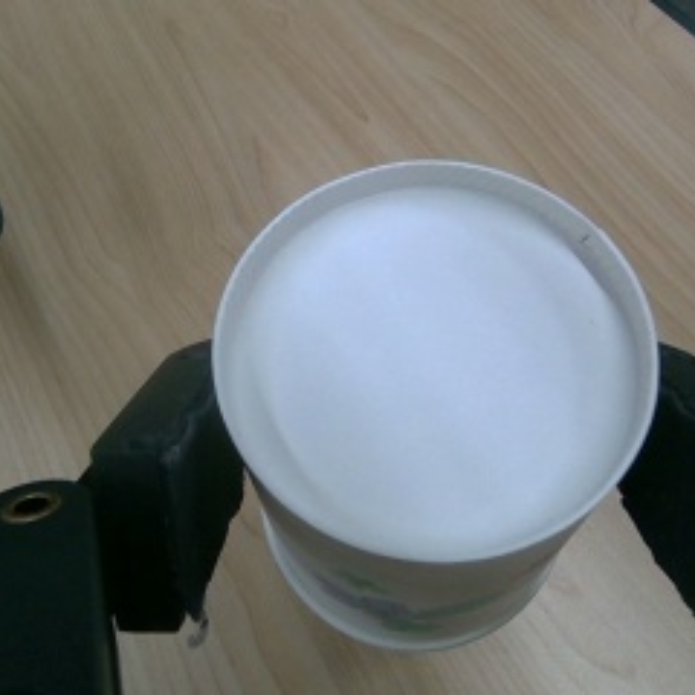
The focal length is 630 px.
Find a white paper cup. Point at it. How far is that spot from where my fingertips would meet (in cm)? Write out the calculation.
Where the fingertips would meet: pixel (421, 395), depth ≈ 11.2 cm
White paper cup: pixel (435, 354), depth ≈ 8.4 cm
Forward = object depth − fingertip depth = 8.4 − 11.2 = -2.8 cm
Right of the fingertips ≈ 0.0 cm
Down from the fingertips ≈ -0.7 cm
Distance = √(forward² + right² + down²) = √((-2.8)² + 0.0² + (-0.7)²) = 2.9 cm
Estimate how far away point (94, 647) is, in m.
0.051
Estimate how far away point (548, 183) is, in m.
0.321
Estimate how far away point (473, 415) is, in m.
0.080
